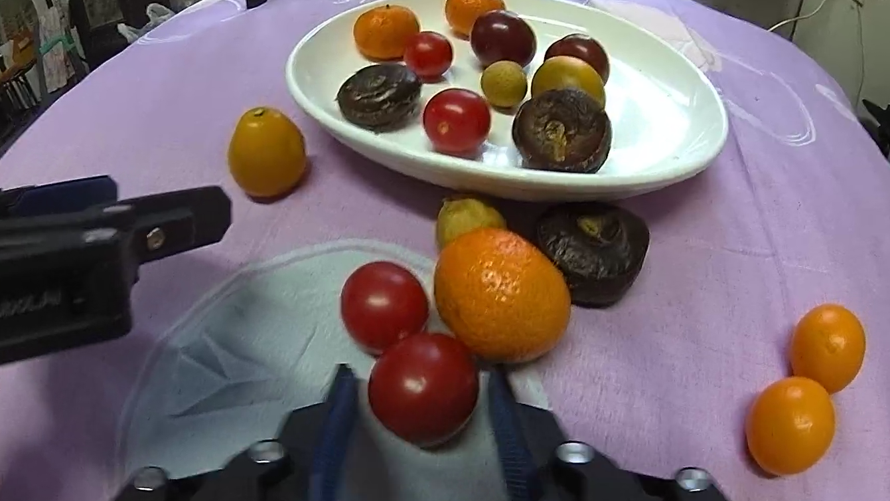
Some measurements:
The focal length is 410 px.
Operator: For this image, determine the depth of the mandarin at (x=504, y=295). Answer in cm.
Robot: 10.9 cm
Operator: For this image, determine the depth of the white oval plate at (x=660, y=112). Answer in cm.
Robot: 20.6 cm
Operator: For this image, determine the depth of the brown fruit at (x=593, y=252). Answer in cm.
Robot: 13.3 cm
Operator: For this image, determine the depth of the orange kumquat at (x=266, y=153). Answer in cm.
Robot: 16.1 cm
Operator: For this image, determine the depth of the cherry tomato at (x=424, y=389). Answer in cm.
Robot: 10.2 cm
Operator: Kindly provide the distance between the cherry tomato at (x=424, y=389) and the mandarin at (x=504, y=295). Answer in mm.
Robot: 33 mm
